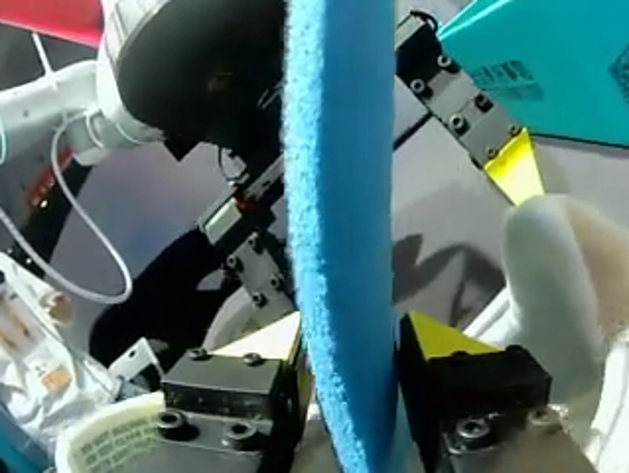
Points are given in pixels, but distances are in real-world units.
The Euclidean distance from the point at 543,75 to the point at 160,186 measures 258.4 centimetres.
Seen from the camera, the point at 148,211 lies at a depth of 259.9 centimetres.
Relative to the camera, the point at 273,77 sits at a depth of 15.1 centimetres.
